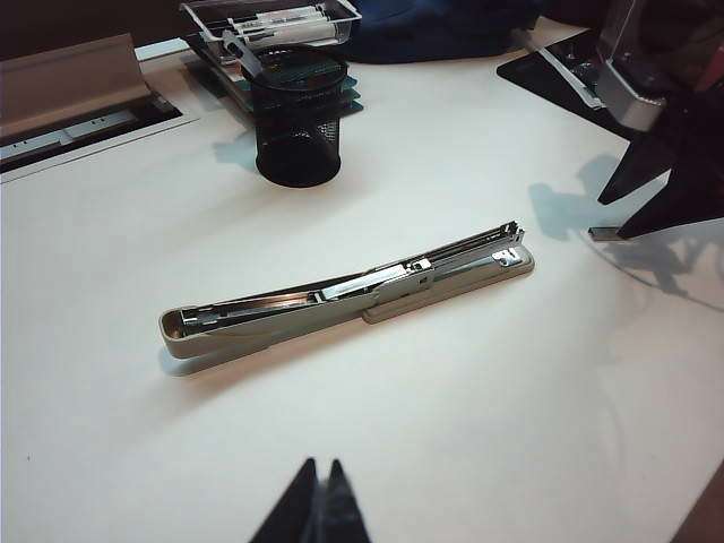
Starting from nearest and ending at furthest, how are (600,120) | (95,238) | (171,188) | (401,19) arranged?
1. (95,238)
2. (171,188)
3. (600,120)
4. (401,19)

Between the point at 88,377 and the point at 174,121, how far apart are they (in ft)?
1.041

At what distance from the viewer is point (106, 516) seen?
281 mm

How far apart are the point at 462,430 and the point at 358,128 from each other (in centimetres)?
36.4

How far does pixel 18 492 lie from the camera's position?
0.286 metres

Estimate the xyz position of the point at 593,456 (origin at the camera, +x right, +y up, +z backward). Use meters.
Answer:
(0.140, -0.116, -0.326)

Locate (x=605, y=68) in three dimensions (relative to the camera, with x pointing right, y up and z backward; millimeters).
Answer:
(174, 152, -383)

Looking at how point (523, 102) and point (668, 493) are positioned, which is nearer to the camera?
point (668, 493)

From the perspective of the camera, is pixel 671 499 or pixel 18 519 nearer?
pixel 18 519

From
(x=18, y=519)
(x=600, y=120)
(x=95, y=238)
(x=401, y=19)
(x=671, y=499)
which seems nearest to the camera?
(x=18, y=519)

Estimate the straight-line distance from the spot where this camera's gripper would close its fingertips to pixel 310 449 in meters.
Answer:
0.233

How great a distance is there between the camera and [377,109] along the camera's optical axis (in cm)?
60.4

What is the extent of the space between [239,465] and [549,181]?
0.402 meters

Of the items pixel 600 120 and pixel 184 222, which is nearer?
pixel 184 222

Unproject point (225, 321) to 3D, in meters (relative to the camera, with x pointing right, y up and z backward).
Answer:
(-0.094, -0.031, -0.330)

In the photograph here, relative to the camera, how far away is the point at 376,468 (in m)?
0.310

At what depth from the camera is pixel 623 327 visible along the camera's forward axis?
400 millimetres

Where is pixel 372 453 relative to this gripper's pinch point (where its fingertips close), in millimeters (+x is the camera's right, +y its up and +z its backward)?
(10, -73, -221)

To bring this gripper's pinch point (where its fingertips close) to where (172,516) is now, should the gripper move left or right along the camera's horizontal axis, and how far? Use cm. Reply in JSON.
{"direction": "left", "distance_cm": 10.0}

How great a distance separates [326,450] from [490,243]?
0.203 meters

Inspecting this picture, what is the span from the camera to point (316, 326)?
0.379 metres

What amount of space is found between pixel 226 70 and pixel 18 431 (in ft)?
1.305

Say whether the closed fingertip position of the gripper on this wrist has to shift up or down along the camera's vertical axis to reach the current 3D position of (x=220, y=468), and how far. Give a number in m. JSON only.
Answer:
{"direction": "down", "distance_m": 0.077}

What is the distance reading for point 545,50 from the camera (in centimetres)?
74.2

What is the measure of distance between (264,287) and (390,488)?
0.179m

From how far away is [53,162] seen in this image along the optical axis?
490mm

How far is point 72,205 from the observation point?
450 millimetres
